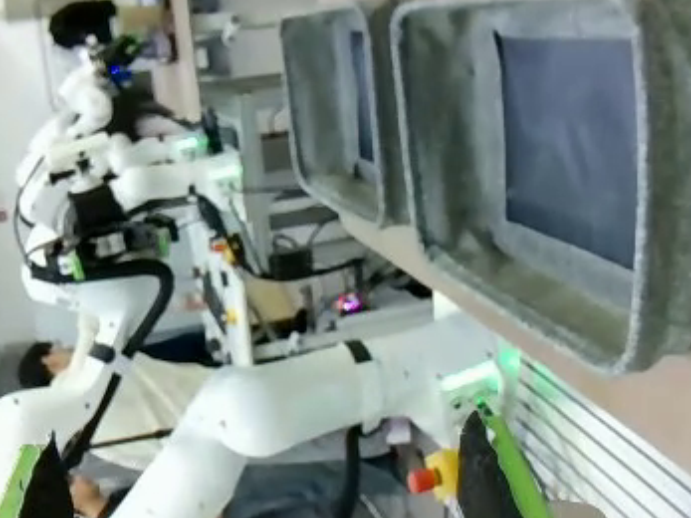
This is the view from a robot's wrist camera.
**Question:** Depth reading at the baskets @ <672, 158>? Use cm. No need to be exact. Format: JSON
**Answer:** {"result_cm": 37}

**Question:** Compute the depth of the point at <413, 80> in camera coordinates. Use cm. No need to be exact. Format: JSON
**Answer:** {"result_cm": 60}

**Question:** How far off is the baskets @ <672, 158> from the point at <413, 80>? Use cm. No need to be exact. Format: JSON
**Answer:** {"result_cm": 28}

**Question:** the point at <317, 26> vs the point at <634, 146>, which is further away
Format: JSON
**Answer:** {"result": "point at <317, 26>"}

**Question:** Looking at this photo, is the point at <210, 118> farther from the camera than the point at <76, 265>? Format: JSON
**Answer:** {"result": true}

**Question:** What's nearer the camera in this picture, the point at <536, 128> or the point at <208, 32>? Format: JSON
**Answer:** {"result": "point at <536, 128>"}

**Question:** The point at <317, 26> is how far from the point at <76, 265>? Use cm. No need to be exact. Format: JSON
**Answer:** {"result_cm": 42}

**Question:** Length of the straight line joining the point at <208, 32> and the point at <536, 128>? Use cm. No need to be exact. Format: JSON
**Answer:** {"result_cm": 174}

